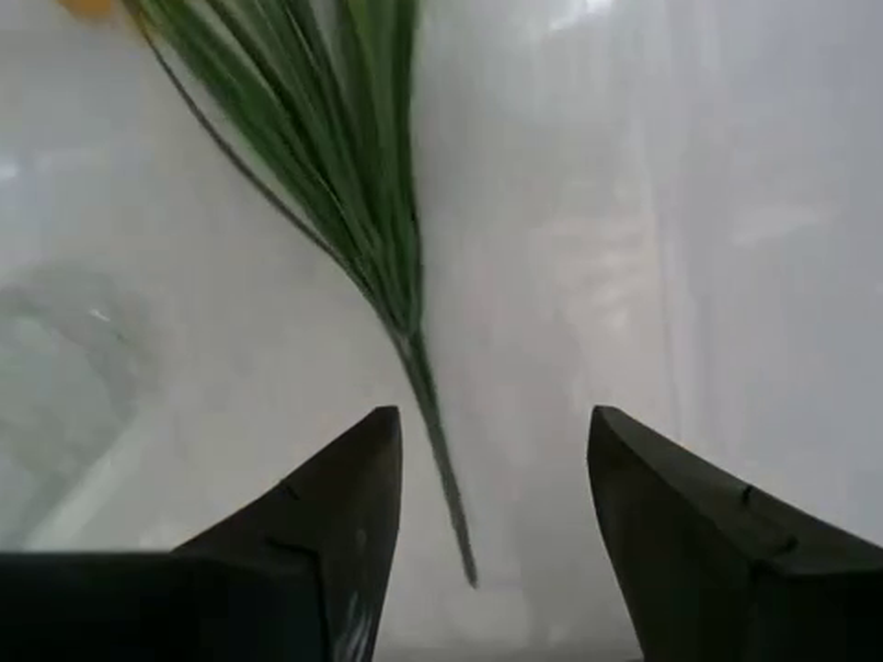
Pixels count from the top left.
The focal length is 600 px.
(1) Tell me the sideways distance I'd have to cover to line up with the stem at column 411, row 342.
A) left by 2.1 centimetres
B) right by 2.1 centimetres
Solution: A
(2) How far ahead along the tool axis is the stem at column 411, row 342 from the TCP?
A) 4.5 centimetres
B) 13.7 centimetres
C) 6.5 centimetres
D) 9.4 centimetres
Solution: D
